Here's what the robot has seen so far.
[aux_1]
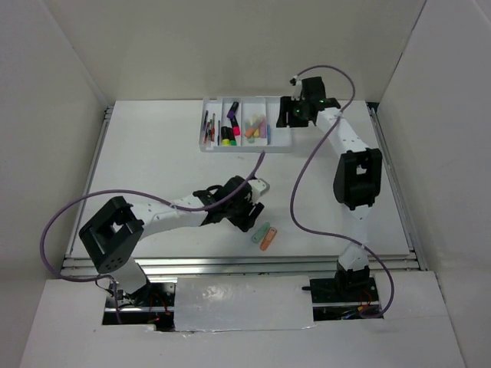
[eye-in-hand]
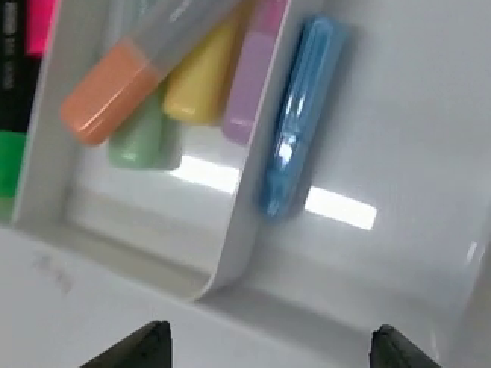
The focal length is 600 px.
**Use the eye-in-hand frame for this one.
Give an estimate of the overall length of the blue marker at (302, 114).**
8.3 centimeters.

